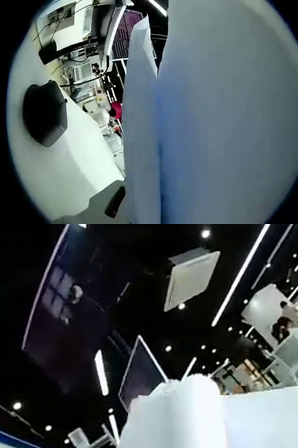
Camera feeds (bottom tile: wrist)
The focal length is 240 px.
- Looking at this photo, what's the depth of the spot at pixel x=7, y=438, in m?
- Around 2.927 meters
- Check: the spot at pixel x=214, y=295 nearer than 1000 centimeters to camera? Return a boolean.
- True
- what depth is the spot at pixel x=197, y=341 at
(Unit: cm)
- Around 537.1 centimeters
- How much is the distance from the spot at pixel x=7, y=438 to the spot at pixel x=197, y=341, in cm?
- Around 434.1 centimeters
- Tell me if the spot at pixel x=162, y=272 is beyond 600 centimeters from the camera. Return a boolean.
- False
